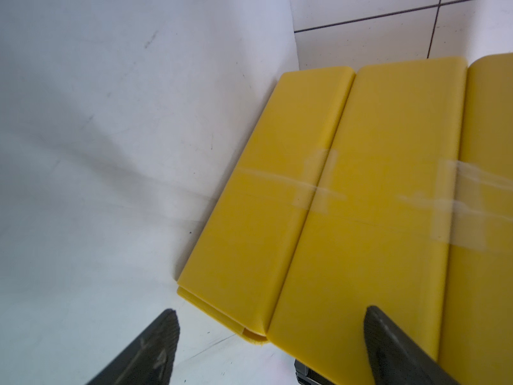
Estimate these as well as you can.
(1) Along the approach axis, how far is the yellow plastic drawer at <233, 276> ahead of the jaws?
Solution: approximately 0.038 m
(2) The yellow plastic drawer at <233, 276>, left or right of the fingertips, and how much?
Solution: left: 0.020 m
